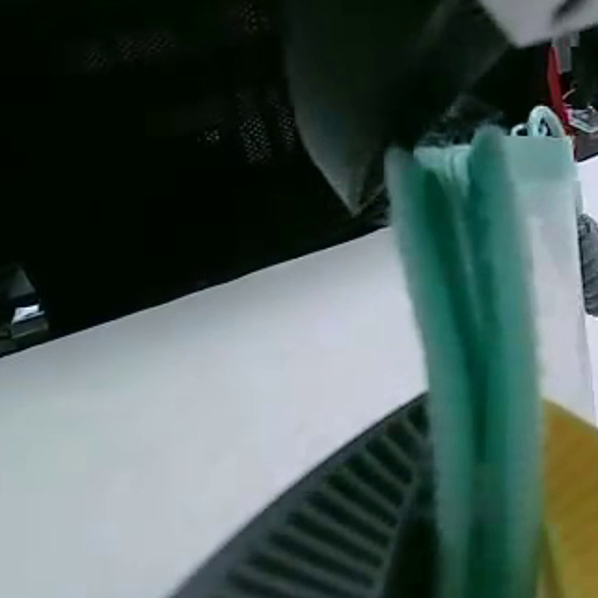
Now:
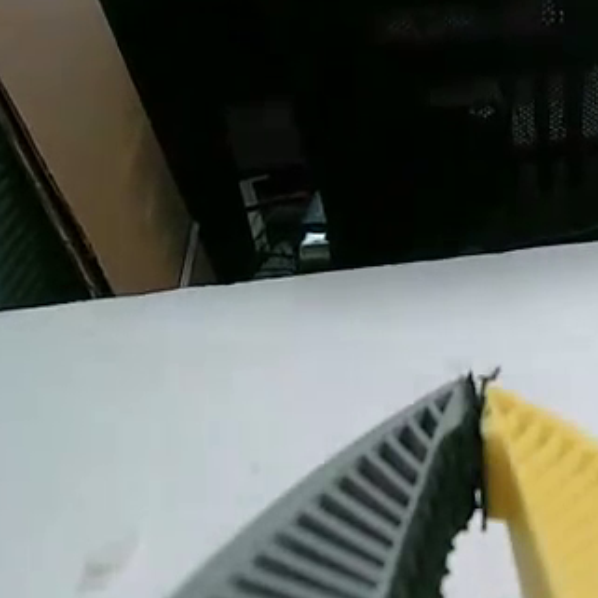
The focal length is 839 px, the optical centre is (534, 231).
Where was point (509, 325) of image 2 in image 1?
[254, 360]
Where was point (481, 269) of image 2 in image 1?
[216, 311]
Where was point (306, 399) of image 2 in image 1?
[41, 498]
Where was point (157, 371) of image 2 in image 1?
out of view
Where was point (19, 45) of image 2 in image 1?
out of view
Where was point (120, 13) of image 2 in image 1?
out of view
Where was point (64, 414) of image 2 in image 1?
out of view
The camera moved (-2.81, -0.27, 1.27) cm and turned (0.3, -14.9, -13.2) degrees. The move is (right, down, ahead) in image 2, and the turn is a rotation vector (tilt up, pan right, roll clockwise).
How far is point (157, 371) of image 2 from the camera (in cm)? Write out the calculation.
In image 1: out of view, so can't triangulate
Depth ≈ 46.6 cm
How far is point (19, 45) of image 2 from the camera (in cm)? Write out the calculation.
In image 1: out of view, so can't triangulate
Depth ≈ 103.5 cm
